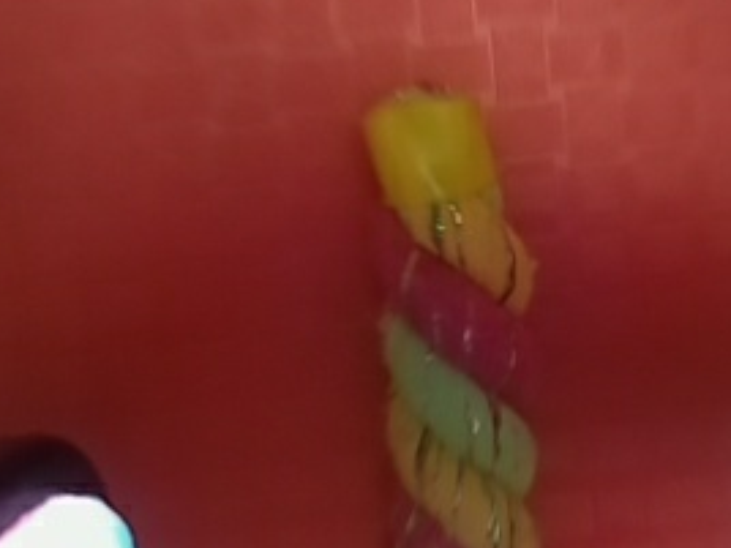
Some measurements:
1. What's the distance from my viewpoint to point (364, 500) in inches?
4.3
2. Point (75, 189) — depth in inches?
4.1
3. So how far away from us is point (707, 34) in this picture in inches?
4.1
